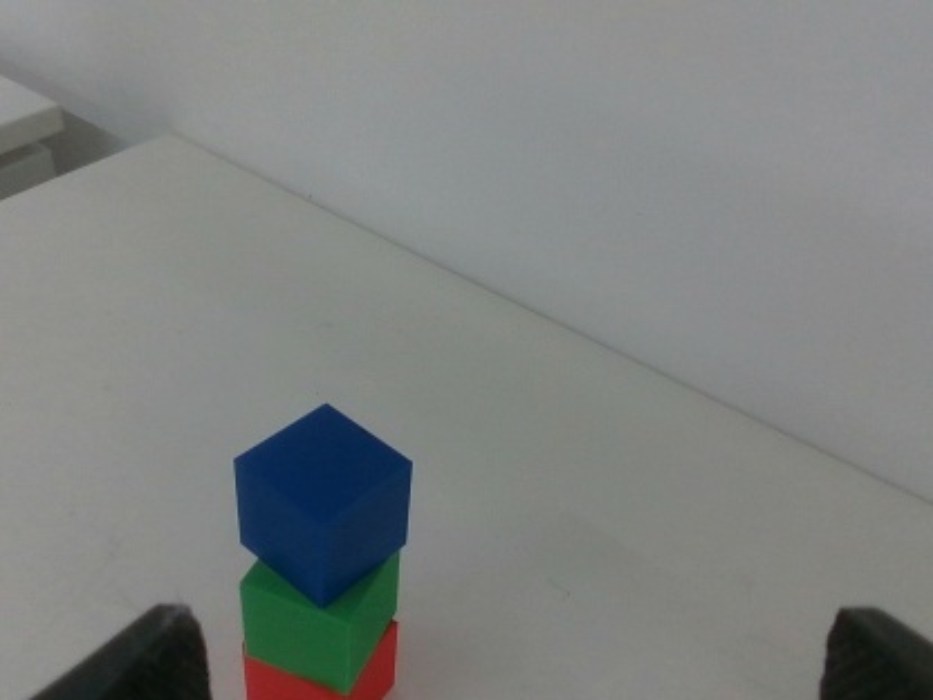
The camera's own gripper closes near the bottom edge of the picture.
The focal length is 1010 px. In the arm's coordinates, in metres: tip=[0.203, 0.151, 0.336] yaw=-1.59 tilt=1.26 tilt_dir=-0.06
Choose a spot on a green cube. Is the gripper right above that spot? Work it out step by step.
Green cube: pixel (310, 640)
Where the gripper would land: below the picture
Gap right in the picture: about -0.044 m
Gap up in the picture: about 0.196 m
Picture right, in the arm's axes = (cos(yaw), sin(yaw)) = (cos(-1.59), sin(-1.59)) = (-0.019, -1.000)
Picture up, in the arm's axes = (-sin(yaw), cos(yaw)) = (1.000, -0.019)
Move = gap right * picture right + gap up * picture up = -0.044 * (-0.019, -1.000) + 0.196 * (1.000, -0.019) = (0.197, 0.040) m
Target = tip + move = (0.203, 0.151) + (0.197, 0.040) = (0.400, 0.191) m
Distance to move = sqrt(0.197^2 + 0.040^2) = 0.201 m
Lined up (within 0.02 m)? 0.201 >= 0.02, so no
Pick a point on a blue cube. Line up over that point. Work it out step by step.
Blue cube: pixel (324, 479)
Where the gripper would land: below the picture
Gap right in the picture: about -0.042 m
Gap up in the picture: about 0.214 m
Picture right, in the arm's axes = (cos(yaw), sin(yaw)) = (cos(-1.59), sin(-1.59)) = (-0.019, -1.000)
Picture up, in the arm's axes = (-sin(yaw), cos(yaw)) = (1.000, -0.019)
Move = gap right * picture right + gap up * picture up = -0.042 * (-0.019, -1.000) + 0.214 * (1.000, -0.019) = (0.215, 0.038) m
Target = tip + move = (0.203, 0.151) + (0.215, 0.038) = (0.418, 0.189) m
Distance to move = sqrt(0.215^2 + 0.038^2) = 0.218 m
Lined up to begin with (within 0.02 m)? 0.218 >= 0.02, so no
